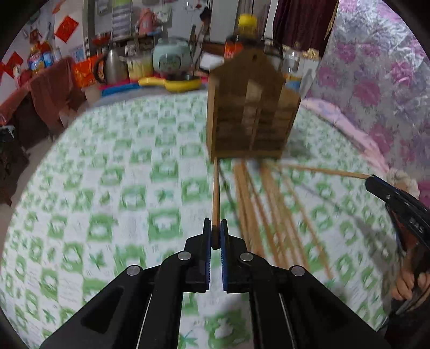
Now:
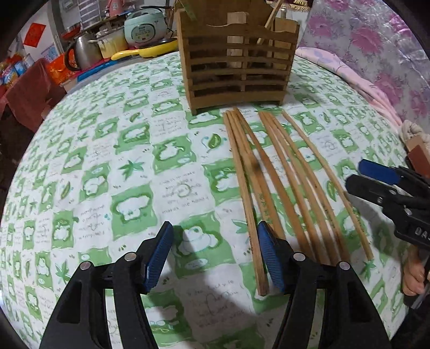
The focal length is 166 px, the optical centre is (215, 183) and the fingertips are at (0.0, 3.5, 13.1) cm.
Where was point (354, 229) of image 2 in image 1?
[318, 256]
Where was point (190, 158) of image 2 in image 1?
[208, 196]
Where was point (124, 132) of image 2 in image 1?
[158, 164]
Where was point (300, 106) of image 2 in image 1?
[293, 161]
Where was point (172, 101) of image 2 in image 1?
[195, 146]
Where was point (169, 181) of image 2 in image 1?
[192, 209]
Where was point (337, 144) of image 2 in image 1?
[316, 193]
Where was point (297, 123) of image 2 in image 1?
[287, 176]
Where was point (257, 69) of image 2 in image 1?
[263, 133]
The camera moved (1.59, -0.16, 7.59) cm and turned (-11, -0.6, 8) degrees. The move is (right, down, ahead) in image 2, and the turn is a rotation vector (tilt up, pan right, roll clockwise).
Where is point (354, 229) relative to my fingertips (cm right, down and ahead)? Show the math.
Match in image 1: (318, 256)
Lens distortion: too large to triangulate
Depth ≈ 11.7 cm
Right of the camera ≈ 13.9 cm
Down from the camera ≈ 4.7 cm
From the fingertips = (right, down, depth) − fingertips = (13.9, 4.7, 11.7) − (0.0, 3.5, 13.1) = (13.9, 1.2, -1.4) cm
Between the fingers? no
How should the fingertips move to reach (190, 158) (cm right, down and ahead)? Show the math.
Match in image 1: (208, 196)
Lens distortion: small
With the camera's turn undone = (208, 196) rotated by (11, 0.6, -8) degrees = (209, 165)
Parallax in x = 209 − 190 = 19 px
Pixels from centre = 209 − 215 = -6 px
Depth = (focal length × move right − pixels from centre × move ahead) / parallax = (166 × 1.59 − (-6) × 7.59) / 19 = (263.94 − (-45.54)) / 19 = 309.48 / 19 = 16.3 cm
Right of the camera = (x − centre x) × depth / focal length = (190 − 215) × 16.3 / 166 = -2.5 cm
Down from the camera = (y − centre y) × depth / focal length = (158 − 183) × 16.3 / 166 = -2.5 cm
From the fingertips = (right, down, depth) − fingertips = (-2.5, -2.5, 16.3) − (0.0, 3.5, 13.1) = (-2.5, -6.0, 3.2) cm
Between the fingers? no
